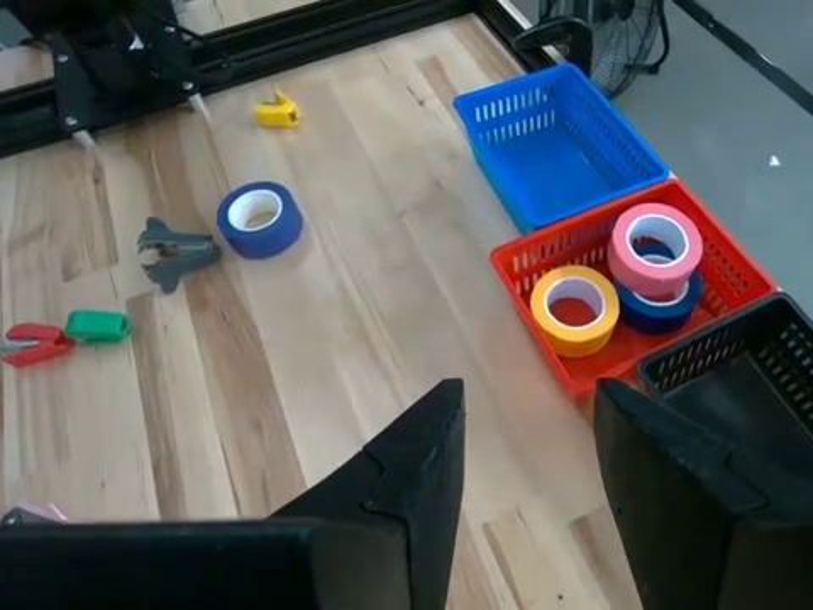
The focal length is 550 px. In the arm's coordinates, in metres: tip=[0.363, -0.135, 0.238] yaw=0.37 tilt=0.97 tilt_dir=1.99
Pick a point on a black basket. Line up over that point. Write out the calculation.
Black basket: at (796, 407)
Spot straight below the gripper: (532, 583)
Gap right in the image ≈ 0.175 m
Gap up in the image ≈ 0.100 m
Image right, in the arm's axes = (cos(yaw), sin(yaw)) = (cos(0.37), sin(0.37)) = (0.932, 0.362)
Image up, in the arm's axes = (-sin(yaw), cos(yaw)) = (-0.362, 0.932)
Move = gap right × image right + gap up × image up = 0.175 × (0.932, 0.362) + 0.100 × (-0.362, 0.932) = (0.127, 0.157) m
New position = tip + move = (0.363, -0.135) + (0.127, 0.157) = (0.490, 0.022) m
Length of the move = √(0.127² + 0.157²) = 0.202 m
Lined up already (within 0.02 m)? 0.202 ≥ 0.02, so no
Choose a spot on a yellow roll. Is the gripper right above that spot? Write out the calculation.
Yellow roll: at (576, 305)
Spot straight below the gripper: (532, 583)
Gap right in the image ≈ 0.040 m
Gap up in the image ≈ 0.183 m
Image right, in the arm's axes = (cos(yaw), sin(yaw)) = (cos(0.37), sin(0.37)) = (0.932, 0.362)
Image up, in the arm's axes = (-sin(yaw), cos(yaw)) = (-0.362, 0.932)
Move = gap right × image right + gap up × image up = 0.040 × (0.932, 0.362) + 0.183 × (-0.362, 0.932) = (-0.029, 0.185) m
New position = tip + move = (0.363, -0.135) + (-0.029, 0.185) = (0.334, 0.050) m
Length of the move = √((-0.029)² + 0.185²) = 0.187 m
Lined up (within 0.02 m)? 0.187 ≥ 0.02, so no
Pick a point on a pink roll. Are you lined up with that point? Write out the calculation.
Pink roll: at (654, 246)
Spot straight below the gripper: (532, 583)
Gap right in the image ≈ 0.098 m
Gap up in the image ≈ 0.217 m
Image right, in the arm's axes = (cos(yaw), sin(yaw)) = (cos(0.37), sin(0.37)) = (0.932, 0.362)
Image up, in the arm's axes = (-sin(yaw), cos(yaw)) = (-0.362, 0.932)
Move = gap right × image right + gap up × image up = 0.098 × (0.932, 0.362) + 0.217 × (-0.362, 0.932) = (0.013, 0.238) m
New position = tip + move = (0.363, -0.135) + (0.013, 0.238) = (0.376, 0.103) m
Length of the move = √(0.013² + 0.238²) = 0.238 m
Lined up (within 0.02 m)? 0.238 ≥ 0.02, so no
